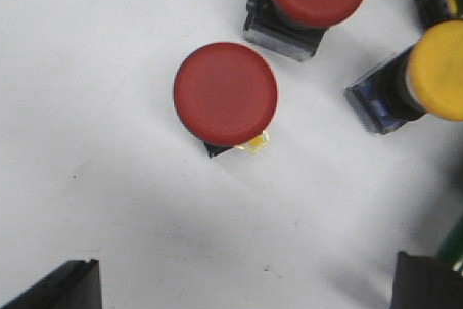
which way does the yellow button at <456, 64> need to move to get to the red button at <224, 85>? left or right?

Left

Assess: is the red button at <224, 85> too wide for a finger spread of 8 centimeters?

No

